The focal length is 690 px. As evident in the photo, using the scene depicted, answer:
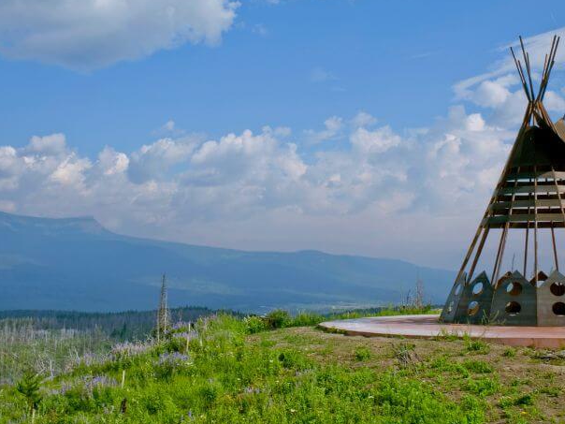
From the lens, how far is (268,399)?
11116mm

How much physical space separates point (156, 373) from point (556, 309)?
32.2 ft

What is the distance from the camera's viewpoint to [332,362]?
42.6 feet

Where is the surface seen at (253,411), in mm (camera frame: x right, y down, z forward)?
(-454, 3067, 10607)

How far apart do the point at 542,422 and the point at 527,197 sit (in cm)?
1002

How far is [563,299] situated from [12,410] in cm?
1260

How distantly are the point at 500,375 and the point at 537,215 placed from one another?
7.80 metres

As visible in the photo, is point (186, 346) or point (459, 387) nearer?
point (459, 387)

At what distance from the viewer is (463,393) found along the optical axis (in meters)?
10.5

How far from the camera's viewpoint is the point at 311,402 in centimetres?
1059

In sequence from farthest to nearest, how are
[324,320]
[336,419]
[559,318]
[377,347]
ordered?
[324,320], [559,318], [377,347], [336,419]

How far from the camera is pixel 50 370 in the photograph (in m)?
17.4

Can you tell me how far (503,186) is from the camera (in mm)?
18643

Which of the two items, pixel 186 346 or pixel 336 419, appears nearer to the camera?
pixel 336 419

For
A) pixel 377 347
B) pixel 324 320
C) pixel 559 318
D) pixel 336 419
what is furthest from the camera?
pixel 324 320

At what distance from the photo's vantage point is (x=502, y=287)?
17.4 meters

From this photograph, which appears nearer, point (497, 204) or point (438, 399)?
point (438, 399)

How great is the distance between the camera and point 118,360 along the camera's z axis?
1637cm

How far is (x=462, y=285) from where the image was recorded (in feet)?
60.3

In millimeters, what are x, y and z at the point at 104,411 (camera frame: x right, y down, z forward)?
(-3067, 3430, 11857)

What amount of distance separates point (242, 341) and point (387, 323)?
420 centimetres

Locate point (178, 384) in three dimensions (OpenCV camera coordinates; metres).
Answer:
(-1.94, 3.21, 12.85)

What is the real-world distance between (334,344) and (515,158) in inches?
305
